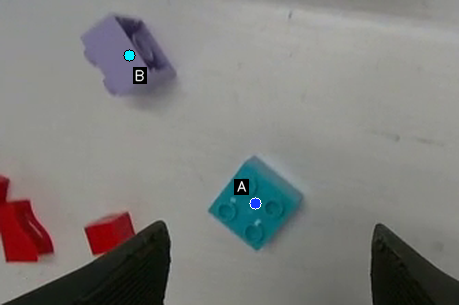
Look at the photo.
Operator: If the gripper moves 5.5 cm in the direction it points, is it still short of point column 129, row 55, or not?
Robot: yes
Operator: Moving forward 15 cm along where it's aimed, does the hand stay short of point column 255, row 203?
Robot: no
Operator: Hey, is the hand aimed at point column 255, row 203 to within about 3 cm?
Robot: no
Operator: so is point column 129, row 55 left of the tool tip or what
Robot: yes
